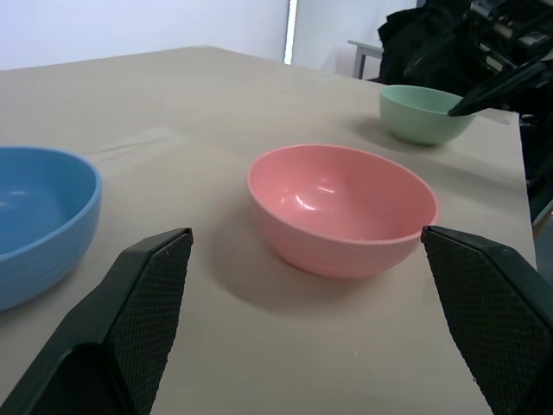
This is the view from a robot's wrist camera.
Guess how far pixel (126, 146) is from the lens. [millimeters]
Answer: Close to 392 millimeters.
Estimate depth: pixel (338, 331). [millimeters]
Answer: It's roughly 202 millimeters from the lens.
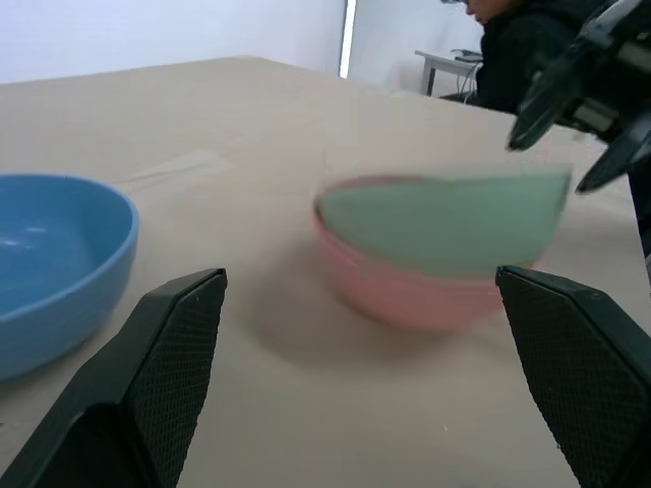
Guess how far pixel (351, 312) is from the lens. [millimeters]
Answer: Close to 245 millimeters.
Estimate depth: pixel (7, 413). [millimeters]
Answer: It's roughly 173 millimeters from the lens.
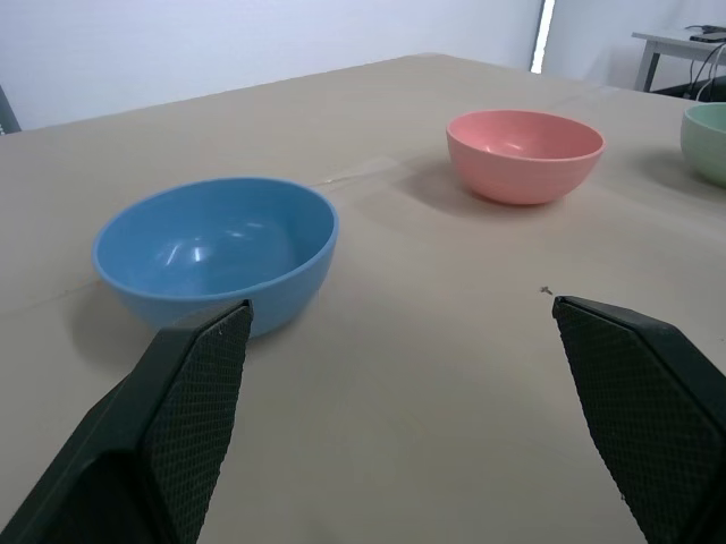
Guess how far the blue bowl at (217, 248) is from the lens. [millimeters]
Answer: Close to 300 millimeters.
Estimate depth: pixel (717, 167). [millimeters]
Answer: It's roughly 386 millimeters from the lens.
